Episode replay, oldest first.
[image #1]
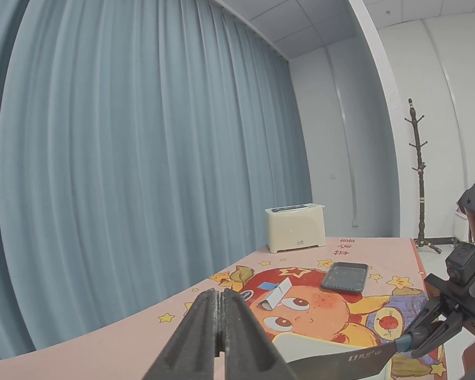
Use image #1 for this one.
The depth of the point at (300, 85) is 289 centimetres.
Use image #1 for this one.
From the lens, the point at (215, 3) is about 158 centimetres away.
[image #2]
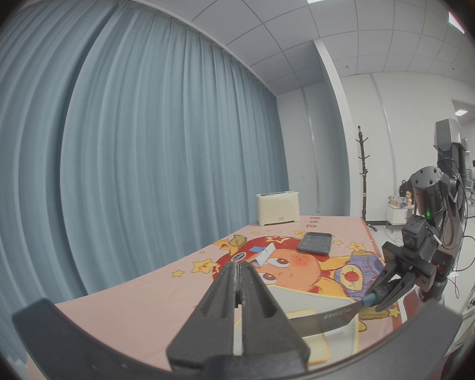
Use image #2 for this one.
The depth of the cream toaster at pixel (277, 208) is 72 centimetres.
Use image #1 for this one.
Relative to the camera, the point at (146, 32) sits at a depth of 99 centimetres.
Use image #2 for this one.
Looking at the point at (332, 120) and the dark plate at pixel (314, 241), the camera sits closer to the dark plate at pixel (314, 241).
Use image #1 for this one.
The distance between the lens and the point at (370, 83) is 231 centimetres.
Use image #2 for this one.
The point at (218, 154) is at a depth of 132 centimetres.
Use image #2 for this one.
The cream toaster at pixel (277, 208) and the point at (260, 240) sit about 24 centimetres from each other.
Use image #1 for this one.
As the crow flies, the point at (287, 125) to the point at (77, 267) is 251 centimetres.
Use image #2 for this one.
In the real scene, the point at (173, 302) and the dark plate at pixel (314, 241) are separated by 46 centimetres, point to point.
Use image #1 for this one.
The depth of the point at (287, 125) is 250 centimetres.
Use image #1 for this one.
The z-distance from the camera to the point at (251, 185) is 174 centimetres.
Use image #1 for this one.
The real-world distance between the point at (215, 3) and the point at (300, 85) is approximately 177 centimetres.
